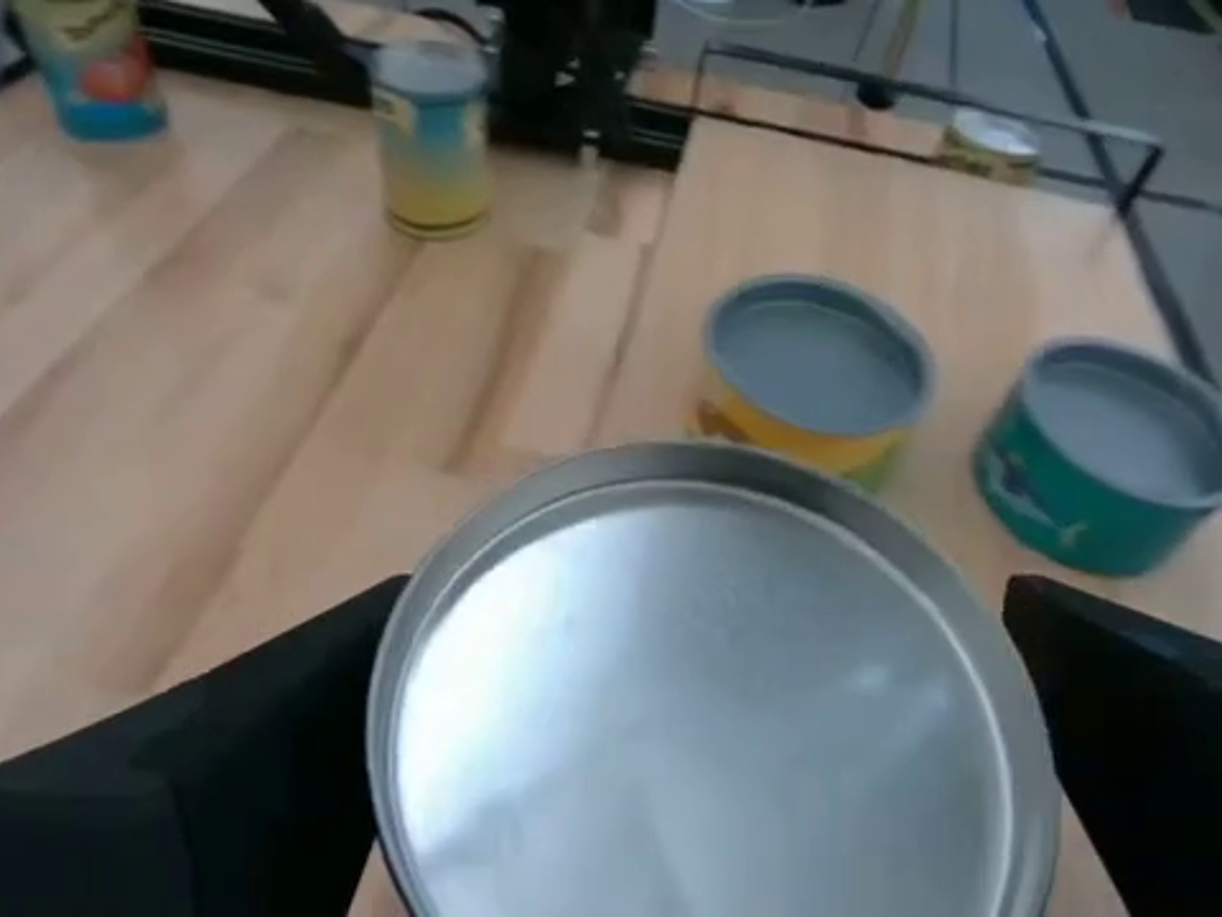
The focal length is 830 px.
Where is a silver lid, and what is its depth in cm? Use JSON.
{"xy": [703, 714], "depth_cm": 9.5}
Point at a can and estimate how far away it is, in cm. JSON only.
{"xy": [87, 47], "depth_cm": 51.1}
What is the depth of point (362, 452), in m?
0.408
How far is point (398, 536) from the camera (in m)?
0.379
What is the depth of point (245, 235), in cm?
50.8
